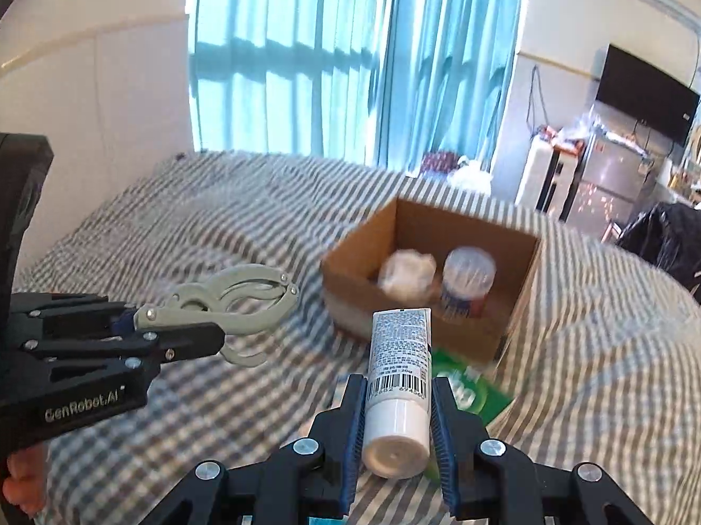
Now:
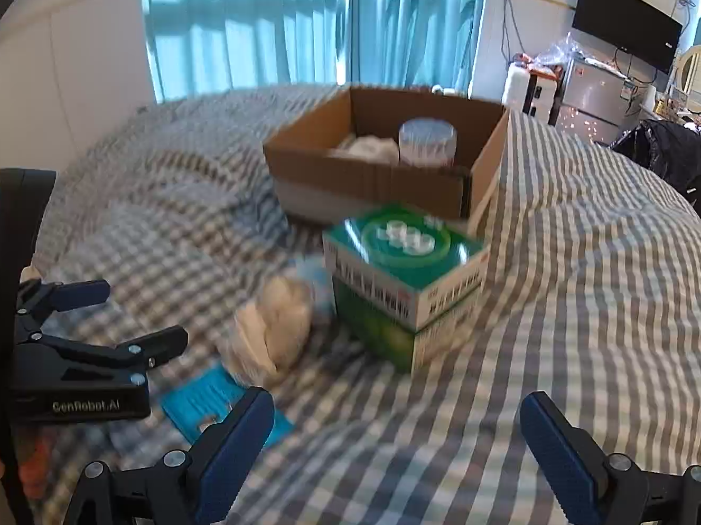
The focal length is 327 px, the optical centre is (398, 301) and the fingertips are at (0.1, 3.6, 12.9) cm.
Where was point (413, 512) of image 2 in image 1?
out of view
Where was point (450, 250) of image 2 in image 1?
[485, 405]
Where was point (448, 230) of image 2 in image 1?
[484, 382]
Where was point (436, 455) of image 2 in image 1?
out of view
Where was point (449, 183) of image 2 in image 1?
[489, 338]
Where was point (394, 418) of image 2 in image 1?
[430, 523]
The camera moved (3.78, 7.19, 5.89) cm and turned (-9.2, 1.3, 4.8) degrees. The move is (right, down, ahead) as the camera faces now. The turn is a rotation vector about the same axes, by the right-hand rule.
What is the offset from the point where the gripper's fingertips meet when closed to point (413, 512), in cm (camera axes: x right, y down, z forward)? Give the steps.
Match in image 1: out of view, so can't triangulate
Depth ≈ 12.7 cm
Right of the camera ≈ 0.7 cm
Down from the camera ≈ 9.7 cm
From the fingertips = (right, down, depth) - fingertips = (0.7, 9.7, 12.7) - (0.1, 3.6, 12.9) = (0.6, 6.1, -0.2) cm
Is that point where the fingertips would close? no
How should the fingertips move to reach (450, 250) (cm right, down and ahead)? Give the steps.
Match in image 1: (485, 405)
Lens distortion: too large to triangulate
Depth ≈ 20.9 cm
Right of the camera = (x - centre x) × depth / focal length = (450 - 398) × 20.9 / 327 = 3.3 cm
Down from the camera = (y - centre y) × depth / focal length = (250 - 301) × 20.9 / 327 = -3.3 cm
From the fingertips = (right, down, depth) - fingertips = (3.3, -3.3, 20.9) - (0.1, 3.6, 12.9) = (3.2, -6.9, 8.0) cm
Is that point where the fingertips would close? no
